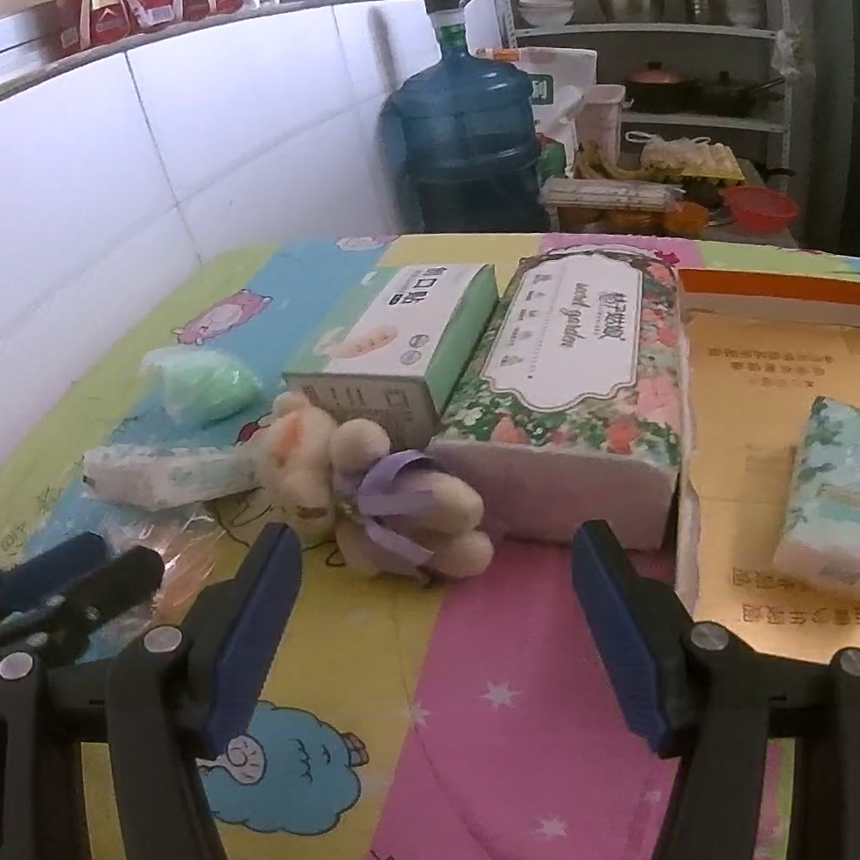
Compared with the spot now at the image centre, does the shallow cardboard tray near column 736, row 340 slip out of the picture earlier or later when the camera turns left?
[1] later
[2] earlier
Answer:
2
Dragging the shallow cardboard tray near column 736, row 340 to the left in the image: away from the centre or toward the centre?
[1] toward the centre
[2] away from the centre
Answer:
1
